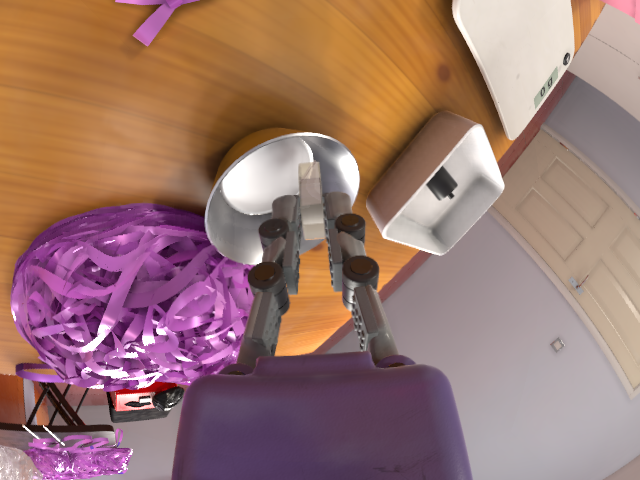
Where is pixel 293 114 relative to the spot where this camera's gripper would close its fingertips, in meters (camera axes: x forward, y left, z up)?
(0.021, 0.012, 0.065)

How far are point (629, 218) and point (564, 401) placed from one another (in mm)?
1393

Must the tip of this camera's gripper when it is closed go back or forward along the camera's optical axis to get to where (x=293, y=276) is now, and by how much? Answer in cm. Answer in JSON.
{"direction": "back", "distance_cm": 2.7}

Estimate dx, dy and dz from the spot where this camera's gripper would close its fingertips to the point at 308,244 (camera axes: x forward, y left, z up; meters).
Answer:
(0.061, 0.004, -0.010)

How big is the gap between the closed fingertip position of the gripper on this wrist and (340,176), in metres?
0.055

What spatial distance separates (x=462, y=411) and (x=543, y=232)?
155.1cm

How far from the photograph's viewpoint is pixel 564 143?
149.4cm

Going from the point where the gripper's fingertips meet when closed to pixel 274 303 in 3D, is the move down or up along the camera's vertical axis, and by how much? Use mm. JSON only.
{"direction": "down", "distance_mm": 28}

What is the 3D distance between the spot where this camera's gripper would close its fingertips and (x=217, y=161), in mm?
70

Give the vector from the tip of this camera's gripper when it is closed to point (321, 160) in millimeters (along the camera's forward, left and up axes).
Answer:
(43, -4, 43)

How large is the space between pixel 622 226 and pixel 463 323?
1.484 metres

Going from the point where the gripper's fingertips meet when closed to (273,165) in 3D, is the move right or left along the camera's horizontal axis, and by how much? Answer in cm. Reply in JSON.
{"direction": "left", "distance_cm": 2.5}

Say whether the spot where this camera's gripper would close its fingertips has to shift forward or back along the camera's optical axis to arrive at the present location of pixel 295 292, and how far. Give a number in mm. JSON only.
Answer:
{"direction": "back", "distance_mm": 21}

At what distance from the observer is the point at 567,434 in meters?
1.163

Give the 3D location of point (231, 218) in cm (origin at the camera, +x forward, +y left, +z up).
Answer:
(17.2, 5.6, 1.4)

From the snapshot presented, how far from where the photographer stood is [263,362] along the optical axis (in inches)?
2.45

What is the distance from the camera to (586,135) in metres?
1.361

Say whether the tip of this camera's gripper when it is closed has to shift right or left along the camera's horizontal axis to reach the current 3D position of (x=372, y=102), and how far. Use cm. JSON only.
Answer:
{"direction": "right", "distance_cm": 3.8}

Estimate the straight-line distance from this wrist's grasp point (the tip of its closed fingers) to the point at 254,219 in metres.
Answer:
0.071

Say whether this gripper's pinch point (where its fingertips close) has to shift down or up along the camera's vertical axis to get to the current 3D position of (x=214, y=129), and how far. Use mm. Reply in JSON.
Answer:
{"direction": "up", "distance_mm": 51}
